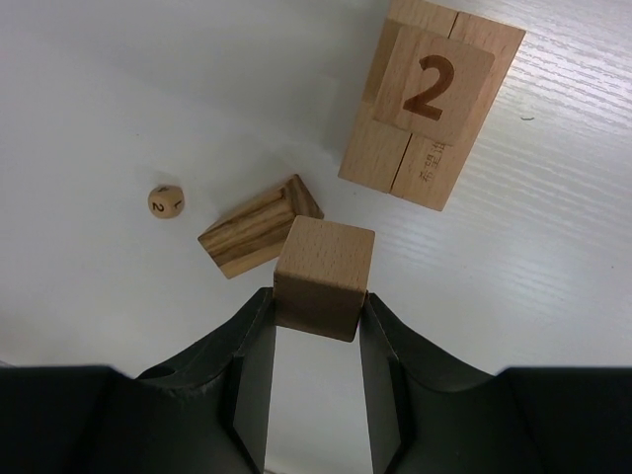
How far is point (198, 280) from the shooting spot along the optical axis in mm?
264

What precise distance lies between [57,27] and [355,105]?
0.536 ft

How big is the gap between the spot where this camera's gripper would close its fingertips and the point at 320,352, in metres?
0.133

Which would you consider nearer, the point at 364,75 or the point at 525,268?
the point at 364,75

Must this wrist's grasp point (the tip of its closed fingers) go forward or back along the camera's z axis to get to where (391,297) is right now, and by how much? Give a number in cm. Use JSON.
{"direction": "forward", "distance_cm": 8.6}

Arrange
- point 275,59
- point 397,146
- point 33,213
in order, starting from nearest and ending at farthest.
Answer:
point 397,146
point 275,59
point 33,213

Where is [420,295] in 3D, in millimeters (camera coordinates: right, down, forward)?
(57, 32, 229)

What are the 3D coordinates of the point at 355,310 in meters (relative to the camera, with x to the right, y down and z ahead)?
(0.010, 0.023, 0.128)

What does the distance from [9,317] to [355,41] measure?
14.41 inches

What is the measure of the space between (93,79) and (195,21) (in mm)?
72

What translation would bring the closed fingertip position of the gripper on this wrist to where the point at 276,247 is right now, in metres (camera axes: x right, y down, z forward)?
(-0.021, -0.019, 0.053)

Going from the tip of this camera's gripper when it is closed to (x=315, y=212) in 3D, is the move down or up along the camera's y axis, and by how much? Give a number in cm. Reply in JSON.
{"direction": "up", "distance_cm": 3.7}

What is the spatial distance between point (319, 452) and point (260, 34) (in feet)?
1.024

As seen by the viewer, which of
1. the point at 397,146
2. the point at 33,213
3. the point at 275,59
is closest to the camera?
the point at 397,146

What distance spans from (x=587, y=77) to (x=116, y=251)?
0.941 feet

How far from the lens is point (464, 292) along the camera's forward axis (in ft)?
0.725

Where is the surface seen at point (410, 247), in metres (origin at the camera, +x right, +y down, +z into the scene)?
(0.048, 0.003, 0.216)

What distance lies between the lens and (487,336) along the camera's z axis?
0.231m

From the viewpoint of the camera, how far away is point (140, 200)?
0.799ft

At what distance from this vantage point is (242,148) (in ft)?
0.692

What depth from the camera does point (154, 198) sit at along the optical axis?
0.223 m

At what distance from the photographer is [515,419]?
3.6 centimetres

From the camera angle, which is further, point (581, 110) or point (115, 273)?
point (115, 273)

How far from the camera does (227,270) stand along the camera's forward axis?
218 mm

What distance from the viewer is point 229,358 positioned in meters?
0.081

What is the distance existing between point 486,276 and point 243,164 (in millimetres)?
148

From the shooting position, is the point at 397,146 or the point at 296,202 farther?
the point at 296,202
